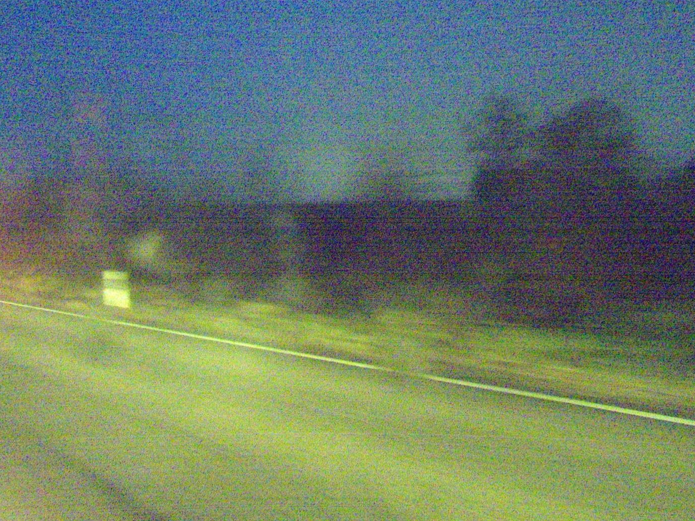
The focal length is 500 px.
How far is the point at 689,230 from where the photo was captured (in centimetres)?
780

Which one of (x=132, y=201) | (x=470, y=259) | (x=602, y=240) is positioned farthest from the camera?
(x=132, y=201)

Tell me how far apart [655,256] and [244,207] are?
35.4 ft

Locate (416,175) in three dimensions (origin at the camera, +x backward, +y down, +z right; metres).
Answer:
(-10.90, -1.79, 1.48)

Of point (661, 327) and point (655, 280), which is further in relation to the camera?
point (655, 280)

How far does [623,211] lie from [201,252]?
41.8 feet

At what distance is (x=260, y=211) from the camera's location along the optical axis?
14737 millimetres

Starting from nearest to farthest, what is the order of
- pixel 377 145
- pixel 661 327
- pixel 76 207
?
pixel 661 327 → pixel 377 145 → pixel 76 207

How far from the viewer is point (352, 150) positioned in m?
11.7

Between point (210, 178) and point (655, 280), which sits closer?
point (655, 280)

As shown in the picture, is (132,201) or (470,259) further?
(132,201)

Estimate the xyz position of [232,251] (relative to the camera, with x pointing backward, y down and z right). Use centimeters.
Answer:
(-1509, -27, -352)

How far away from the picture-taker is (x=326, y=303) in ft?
37.8

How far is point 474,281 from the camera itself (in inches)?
383

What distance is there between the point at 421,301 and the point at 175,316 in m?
5.80

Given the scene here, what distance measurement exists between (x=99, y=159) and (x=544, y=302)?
18.0 m

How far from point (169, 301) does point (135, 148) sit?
7271 millimetres

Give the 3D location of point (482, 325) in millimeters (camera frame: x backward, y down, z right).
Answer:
(-8796, 1080, 2303)

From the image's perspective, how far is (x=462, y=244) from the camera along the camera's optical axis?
1010cm

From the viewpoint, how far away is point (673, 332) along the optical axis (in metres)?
7.23

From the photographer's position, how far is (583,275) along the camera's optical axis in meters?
8.43

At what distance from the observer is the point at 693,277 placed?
775 centimetres

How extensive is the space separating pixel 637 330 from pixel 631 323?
0.51 ft
